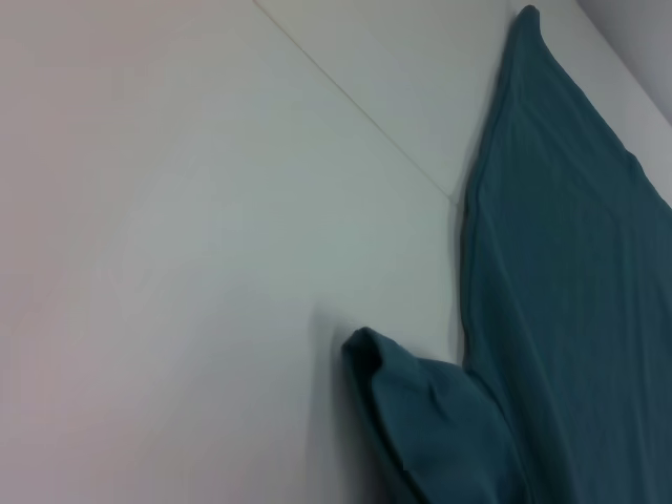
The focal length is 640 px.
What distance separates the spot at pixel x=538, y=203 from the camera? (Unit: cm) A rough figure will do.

42 centimetres.

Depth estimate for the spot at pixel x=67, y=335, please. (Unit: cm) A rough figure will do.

16 centimetres.

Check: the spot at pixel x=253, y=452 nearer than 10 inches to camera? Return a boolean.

True

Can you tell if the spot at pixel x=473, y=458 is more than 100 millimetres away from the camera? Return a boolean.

True

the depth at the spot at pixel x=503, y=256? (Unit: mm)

349 millimetres.

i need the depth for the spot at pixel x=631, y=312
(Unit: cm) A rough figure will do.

45 centimetres.

